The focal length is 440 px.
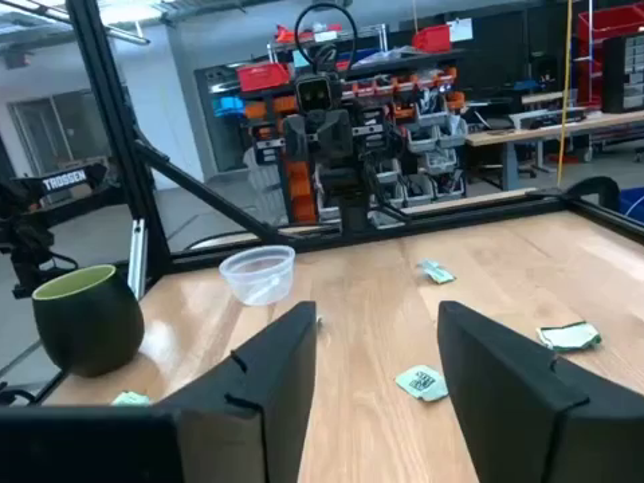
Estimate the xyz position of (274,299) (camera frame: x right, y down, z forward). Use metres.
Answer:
(-0.065, 0.080, 0.594)

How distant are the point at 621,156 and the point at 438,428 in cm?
441.0

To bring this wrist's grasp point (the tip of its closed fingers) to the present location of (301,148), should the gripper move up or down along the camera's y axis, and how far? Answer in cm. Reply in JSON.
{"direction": "up", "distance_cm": 13.9}

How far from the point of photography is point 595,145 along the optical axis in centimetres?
378.4

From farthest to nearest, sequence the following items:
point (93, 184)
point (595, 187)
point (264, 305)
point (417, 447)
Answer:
point (93, 184) > point (595, 187) > point (264, 305) > point (417, 447)

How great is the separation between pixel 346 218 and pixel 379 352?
358 millimetres

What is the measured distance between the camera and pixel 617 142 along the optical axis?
3.78 m

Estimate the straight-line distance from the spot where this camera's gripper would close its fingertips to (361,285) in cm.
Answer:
48.4

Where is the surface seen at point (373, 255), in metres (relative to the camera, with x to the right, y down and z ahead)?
(0.082, 0.023, 0.685)

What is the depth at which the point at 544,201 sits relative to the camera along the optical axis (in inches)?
29.06

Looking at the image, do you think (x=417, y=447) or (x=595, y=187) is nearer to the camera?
(x=417, y=447)

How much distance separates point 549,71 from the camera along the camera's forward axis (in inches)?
154.82

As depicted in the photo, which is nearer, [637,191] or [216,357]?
[216,357]

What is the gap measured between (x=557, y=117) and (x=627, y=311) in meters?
2.31

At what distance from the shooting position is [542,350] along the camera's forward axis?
7.6 centimetres

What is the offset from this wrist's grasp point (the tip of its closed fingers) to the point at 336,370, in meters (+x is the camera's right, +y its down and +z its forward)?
(0.000, 0.104, 0.304)

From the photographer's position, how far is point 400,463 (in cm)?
29.7

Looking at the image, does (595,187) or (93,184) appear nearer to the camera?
(595,187)

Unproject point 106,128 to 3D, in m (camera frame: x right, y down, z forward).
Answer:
(-0.341, -0.179, 0.695)

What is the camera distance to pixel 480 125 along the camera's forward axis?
7.969 feet

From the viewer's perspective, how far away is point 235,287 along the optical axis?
0.60m

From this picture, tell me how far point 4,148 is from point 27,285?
5.17m

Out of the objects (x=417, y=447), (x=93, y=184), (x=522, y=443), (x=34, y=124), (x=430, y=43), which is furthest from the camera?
(x=34, y=124)

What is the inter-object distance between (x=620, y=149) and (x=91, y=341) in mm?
4567

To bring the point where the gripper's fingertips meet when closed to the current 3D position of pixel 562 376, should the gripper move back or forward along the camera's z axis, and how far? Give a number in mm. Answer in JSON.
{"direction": "back", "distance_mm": 43}

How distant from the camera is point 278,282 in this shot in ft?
1.95

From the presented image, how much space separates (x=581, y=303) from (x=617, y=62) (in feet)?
8.10
